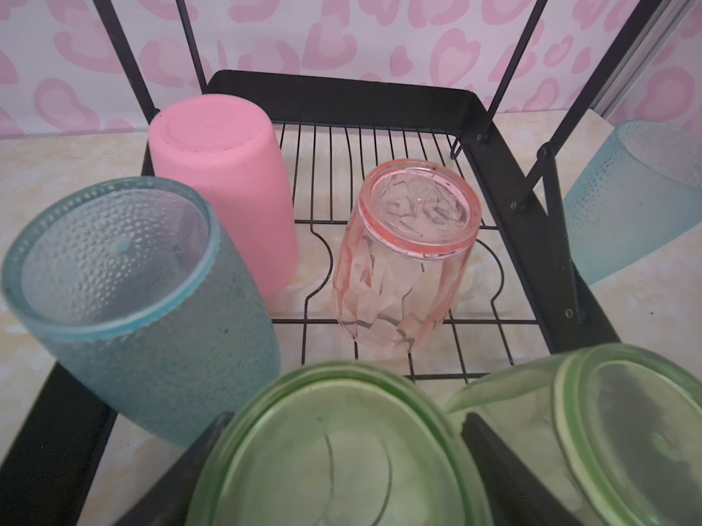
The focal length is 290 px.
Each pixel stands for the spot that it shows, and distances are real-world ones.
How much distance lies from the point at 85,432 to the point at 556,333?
0.930 feet

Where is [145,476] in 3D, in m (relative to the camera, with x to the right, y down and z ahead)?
(-0.118, 0.114, 0.166)

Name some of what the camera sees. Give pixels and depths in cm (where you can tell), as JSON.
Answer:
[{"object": "clear green ribbed cup", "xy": [336, 455]}, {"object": "pinkish ribbed cup", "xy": [401, 264], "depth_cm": 14.0}, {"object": "pink plastic tumbler", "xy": [228, 182], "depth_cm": 13.8}, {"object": "frosted blue tumbler", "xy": [127, 292]}]

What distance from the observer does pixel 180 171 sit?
13.3 cm

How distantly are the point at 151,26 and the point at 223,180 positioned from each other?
1.018 feet

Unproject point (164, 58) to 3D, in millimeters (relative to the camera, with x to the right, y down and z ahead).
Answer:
(-215, -221, 336)

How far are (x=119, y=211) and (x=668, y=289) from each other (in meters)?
0.425

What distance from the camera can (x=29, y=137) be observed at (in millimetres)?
350

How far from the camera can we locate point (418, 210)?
0.149 meters

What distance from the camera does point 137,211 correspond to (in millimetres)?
99

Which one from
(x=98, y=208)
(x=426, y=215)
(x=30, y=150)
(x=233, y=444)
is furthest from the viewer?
(x=30, y=150)

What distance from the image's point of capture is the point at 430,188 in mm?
157

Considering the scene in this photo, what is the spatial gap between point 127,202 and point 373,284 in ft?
0.359

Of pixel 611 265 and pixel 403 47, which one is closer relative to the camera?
pixel 611 265

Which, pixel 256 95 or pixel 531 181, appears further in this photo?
pixel 256 95

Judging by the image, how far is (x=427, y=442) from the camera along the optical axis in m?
0.066

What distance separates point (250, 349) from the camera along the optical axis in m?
0.125

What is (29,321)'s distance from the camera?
74 mm
